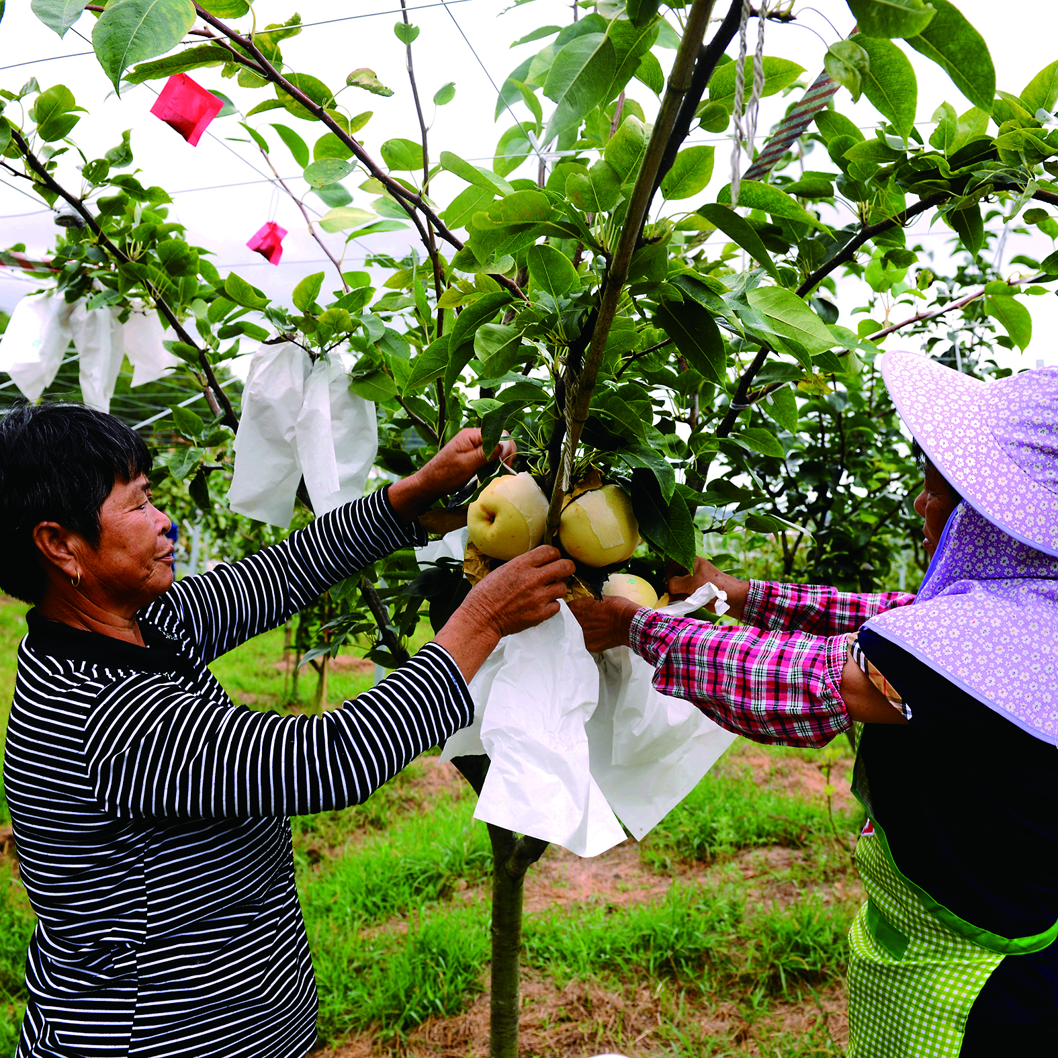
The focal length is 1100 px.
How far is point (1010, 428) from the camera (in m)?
1.135
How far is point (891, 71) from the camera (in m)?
0.913
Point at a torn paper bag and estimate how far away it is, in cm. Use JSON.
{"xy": [539, 739], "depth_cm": 114.6}
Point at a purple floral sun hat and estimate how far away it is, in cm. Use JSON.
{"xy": [1026, 448], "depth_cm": 111.7}
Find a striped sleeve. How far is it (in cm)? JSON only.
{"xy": [266, 747], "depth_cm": 107.5}
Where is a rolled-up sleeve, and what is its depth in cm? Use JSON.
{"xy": [748, 676], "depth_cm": 115.7}
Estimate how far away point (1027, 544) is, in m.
1.103
